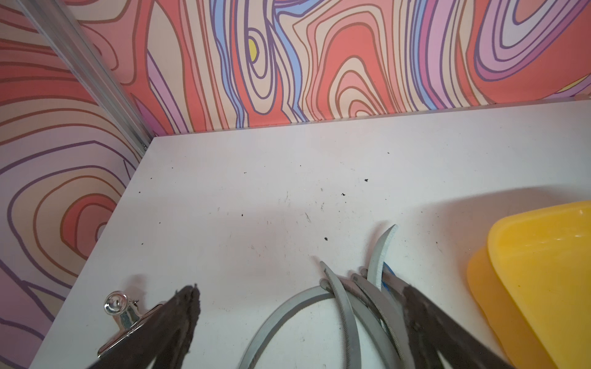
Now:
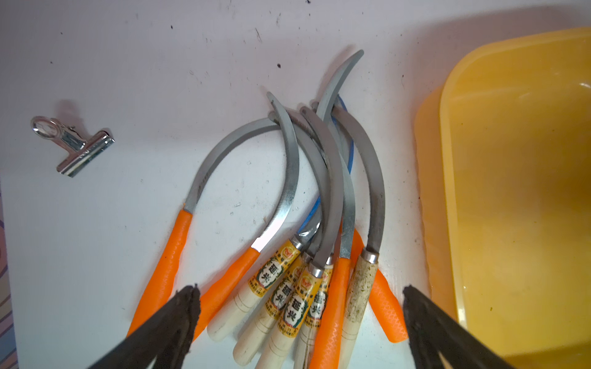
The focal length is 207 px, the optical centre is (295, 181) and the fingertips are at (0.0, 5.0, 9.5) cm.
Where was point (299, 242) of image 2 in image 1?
out of view
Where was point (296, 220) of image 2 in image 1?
out of view
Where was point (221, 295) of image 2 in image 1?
out of view
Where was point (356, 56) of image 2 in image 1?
[392, 229]
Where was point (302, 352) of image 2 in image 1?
out of view
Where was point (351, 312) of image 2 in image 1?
out of view
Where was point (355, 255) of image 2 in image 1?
out of view
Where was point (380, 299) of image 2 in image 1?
out of view
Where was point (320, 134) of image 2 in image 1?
[377, 302]
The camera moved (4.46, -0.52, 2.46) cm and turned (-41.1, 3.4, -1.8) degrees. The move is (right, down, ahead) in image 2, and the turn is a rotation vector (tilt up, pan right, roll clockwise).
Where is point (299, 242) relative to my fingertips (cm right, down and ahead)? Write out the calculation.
In image 1: out of view, so can't triangulate
Depth by eye ≈ 23.3 cm
Right of the camera ≈ 0.4 cm
Down from the camera ≈ 6.5 cm
From the fingertips = (right, down, depth) − fingertips = (0.4, 6.5, 23.3) − (0.0, 5.0, 9.5) = (0.4, 1.5, 13.8) cm
Is that point where the fingertips would close? no
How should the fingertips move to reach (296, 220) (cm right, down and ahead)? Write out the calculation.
In image 1: out of view, so can't triangulate
Depth by eye ≈ 24.3 cm
Right of the camera ≈ 0.2 cm
Down from the camera ≈ 4.3 cm
From the fingertips = (right, down, depth) − fingertips = (0.2, 4.3, 24.3) − (0.0, 5.0, 9.5) = (0.2, -0.7, 14.8) cm
Is that point where the fingertips would close? no
